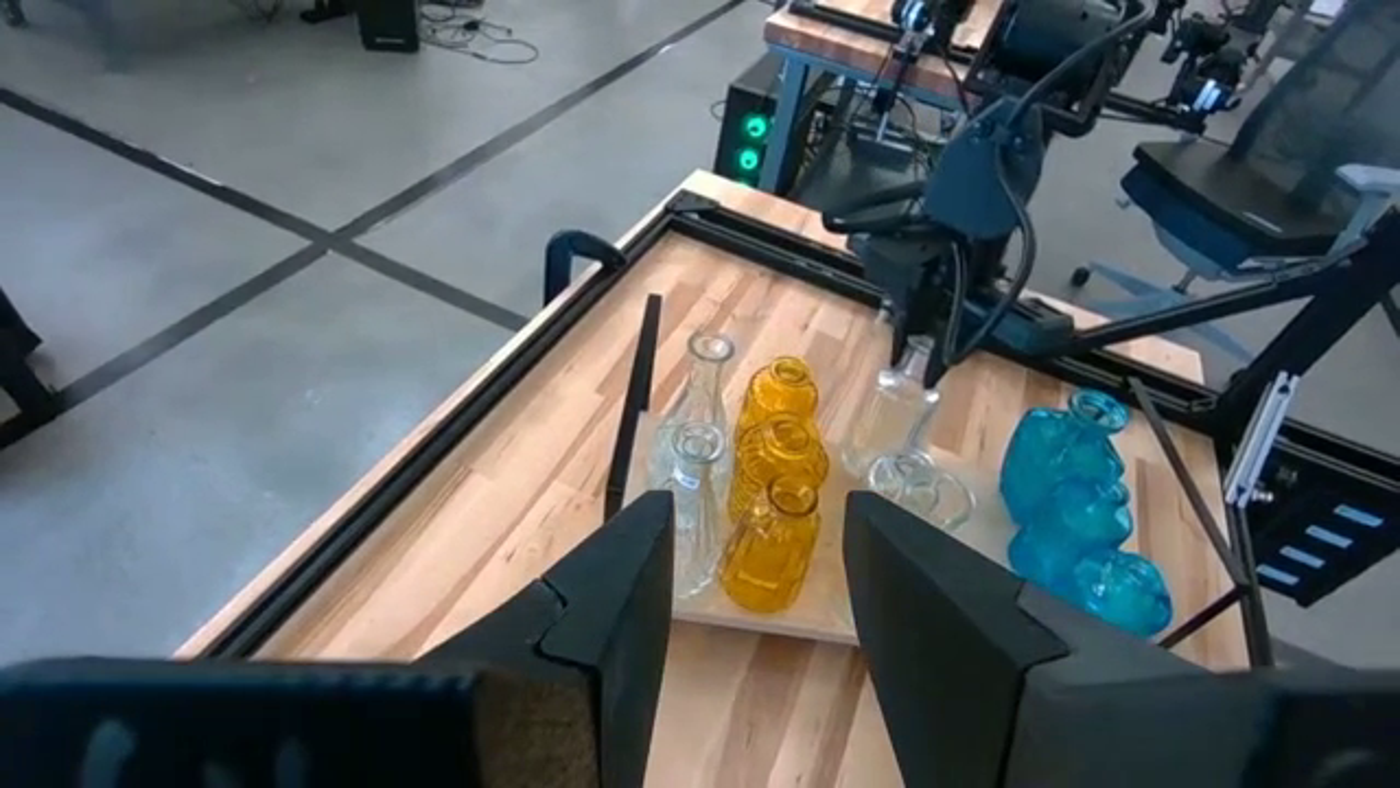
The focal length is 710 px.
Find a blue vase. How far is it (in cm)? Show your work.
Pixel: (1062, 449)
Edges: (999, 482), (1127, 418)
Apparent span = √((1127 − 999)² + (482 − 418)²) = 143 px
Actual span ≈ 11.8 cm
Distance from the camera = focal length × actual span ÷ apparent span = 710 × 11.8 ÷ 143 = 58.6 cm
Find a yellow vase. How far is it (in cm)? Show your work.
Pixel: (771, 548)
Edges: (736, 530), (811, 555)
Apparent span = √((811 − 736)² + (555 − 530)²) = 79 px
Actual span ≈ 5.6 cm
Distance from the camera = focal length × actual span ÷ apparent span = 710 × 5.6 ÷ 79 = 50.3 cm
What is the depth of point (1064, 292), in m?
2.67
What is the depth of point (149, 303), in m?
1.90
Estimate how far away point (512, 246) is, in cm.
235.5
